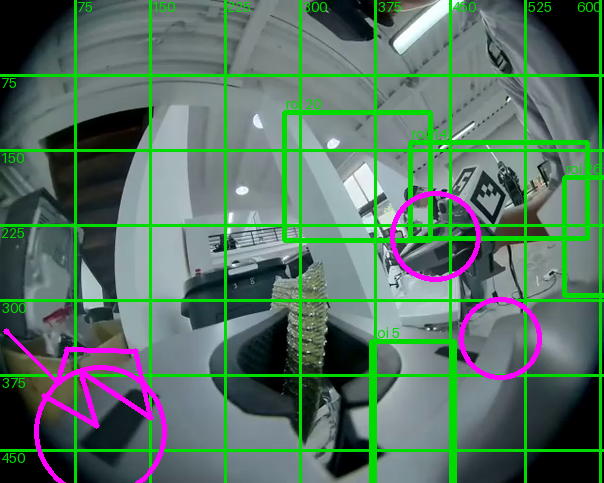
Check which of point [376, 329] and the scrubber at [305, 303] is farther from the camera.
The scrubber at [305, 303].
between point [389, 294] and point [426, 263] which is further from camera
Point [389, 294].
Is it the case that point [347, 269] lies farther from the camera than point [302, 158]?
No.
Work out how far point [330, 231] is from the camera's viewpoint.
63.0 centimeters.
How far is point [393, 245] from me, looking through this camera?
292.3 centimeters.
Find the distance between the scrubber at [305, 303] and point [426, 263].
19.7 centimeters.
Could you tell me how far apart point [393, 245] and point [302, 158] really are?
309.8 centimeters.
